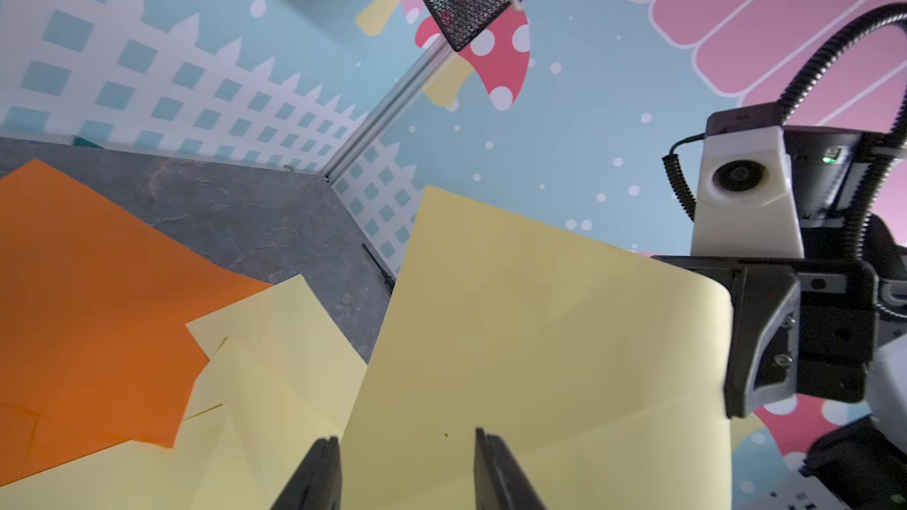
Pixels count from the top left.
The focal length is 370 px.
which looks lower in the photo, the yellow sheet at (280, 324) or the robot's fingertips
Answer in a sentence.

In the photo, the robot's fingertips appear lower than the yellow sheet at (280, 324).

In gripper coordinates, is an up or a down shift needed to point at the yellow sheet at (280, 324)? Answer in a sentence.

For pointing at the yellow sheet at (280, 324), the required vertical shift in the tool frame is down.

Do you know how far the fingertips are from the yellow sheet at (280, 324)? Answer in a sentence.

The straight-line distance between the gripper tips and the yellow sheet at (280, 324) is 14.5in.

